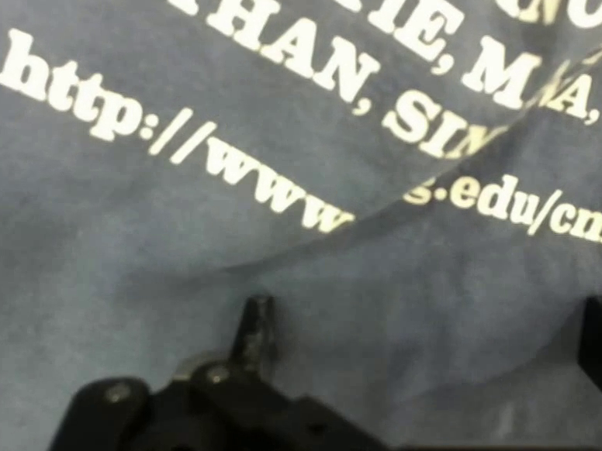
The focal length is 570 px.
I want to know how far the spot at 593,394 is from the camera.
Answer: ~16.2 centimetres
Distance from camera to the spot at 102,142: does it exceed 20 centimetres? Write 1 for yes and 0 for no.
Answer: 0
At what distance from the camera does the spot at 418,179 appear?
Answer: ~14.0 centimetres
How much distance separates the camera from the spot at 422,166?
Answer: ~13.9 centimetres
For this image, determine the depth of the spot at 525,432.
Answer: ~16.4 centimetres
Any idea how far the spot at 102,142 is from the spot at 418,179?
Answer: ~7.8 centimetres
